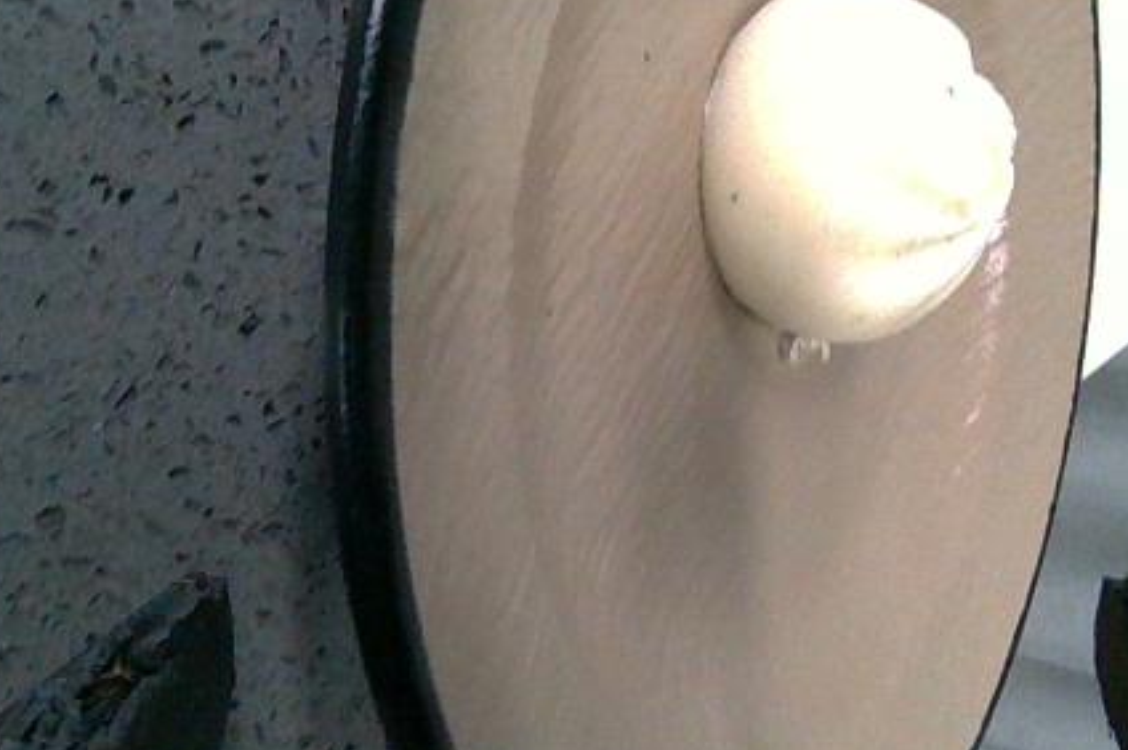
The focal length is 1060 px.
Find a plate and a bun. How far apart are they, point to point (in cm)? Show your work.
Plate: pixel (613, 602), depth ≈ 15.0 cm
Bun: pixel (857, 160), depth ≈ 14.6 cm
Gap in the image plane ≈ 7.0 cm
Depth gap = 15.0 - 14.6 = 0.4 cm
Straight-line distance = √(gap in the image plane² + depth gap²) = √(7.0² + 0.4²) = 7.0 cm
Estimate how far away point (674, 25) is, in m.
0.153
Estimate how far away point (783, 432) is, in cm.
19.4
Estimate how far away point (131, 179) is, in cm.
11.7
